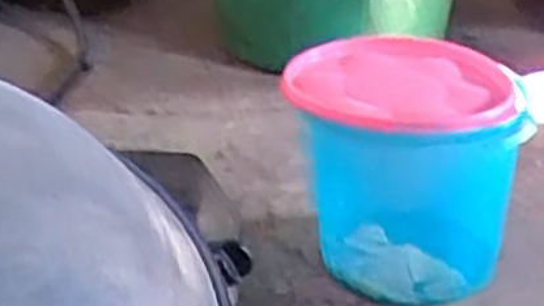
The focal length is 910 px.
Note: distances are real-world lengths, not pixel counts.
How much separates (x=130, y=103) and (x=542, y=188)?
1.797 ft

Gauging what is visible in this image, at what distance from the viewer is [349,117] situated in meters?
0.793

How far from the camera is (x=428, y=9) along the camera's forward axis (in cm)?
131.3

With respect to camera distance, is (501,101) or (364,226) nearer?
(501,101)

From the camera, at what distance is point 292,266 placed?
918mm

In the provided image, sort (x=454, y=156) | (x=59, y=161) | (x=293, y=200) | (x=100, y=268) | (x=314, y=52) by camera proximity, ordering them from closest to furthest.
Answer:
(x=100, y=268)
(x=59, y=161)
(x=454, y=156)
(x=314, y=52)
(x=293, y=200)

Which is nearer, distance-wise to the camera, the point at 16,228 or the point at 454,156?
the point at 16,228

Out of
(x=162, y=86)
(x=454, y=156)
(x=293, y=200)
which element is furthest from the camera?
(x=162, y=86)

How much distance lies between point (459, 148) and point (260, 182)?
1.085 ft

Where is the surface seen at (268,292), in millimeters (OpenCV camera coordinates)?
(-3, 134, 885)

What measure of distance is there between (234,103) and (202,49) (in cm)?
27.6

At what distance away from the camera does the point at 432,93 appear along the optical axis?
831mm

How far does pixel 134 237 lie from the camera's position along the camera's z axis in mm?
333

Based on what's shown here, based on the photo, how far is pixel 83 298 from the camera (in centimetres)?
28.7

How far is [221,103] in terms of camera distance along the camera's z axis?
4.217 ft

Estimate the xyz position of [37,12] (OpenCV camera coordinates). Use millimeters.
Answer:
(-372, -223, 1420)

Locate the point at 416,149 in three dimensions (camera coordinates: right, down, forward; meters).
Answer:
(0.122, -0.003, 0.784)

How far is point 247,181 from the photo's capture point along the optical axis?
1.070 m

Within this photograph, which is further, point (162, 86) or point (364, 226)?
point (162, 86)

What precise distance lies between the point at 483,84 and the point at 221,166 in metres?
0.368

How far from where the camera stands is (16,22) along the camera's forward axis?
4.665ft

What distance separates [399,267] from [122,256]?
61.3 cm

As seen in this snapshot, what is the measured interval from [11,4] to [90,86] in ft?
0.884
